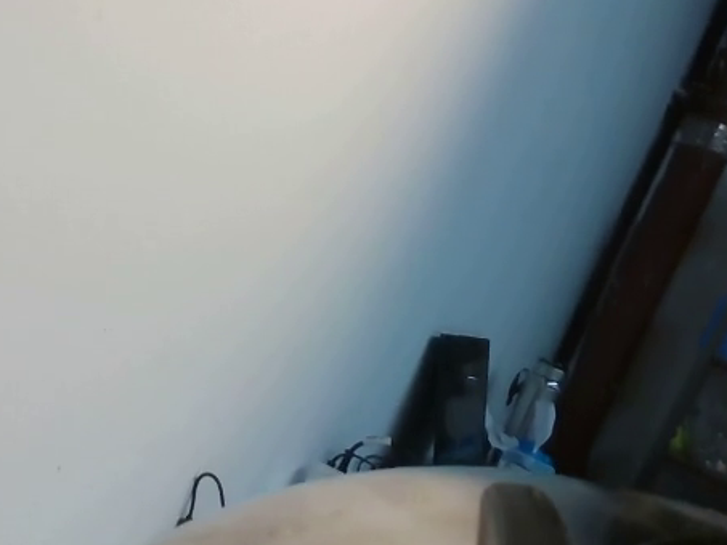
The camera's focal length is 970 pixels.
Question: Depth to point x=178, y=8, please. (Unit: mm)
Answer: It's 630mm away.

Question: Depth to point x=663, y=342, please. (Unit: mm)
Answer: It's 2626mm away.

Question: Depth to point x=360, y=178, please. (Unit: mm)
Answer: It's 950mm away.

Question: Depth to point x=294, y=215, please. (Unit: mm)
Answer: It's 871mm away.

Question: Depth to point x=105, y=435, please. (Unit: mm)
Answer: It's 759mm away.

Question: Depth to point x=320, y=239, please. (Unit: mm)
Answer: It's 934mm away.

